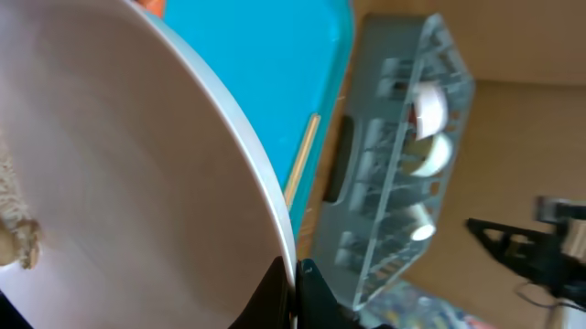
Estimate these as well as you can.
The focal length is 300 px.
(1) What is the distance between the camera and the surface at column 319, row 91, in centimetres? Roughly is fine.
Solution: 42 centimetres
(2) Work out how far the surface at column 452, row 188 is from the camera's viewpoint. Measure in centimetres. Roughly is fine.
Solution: 103 centimetres
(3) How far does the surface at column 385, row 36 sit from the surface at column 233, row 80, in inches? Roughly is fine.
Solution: 11 inches
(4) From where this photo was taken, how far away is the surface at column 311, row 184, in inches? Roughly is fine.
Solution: 17 inches
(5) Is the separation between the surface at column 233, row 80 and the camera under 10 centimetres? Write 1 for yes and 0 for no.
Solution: 0
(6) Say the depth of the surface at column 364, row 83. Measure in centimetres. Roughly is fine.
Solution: 47 centimetres
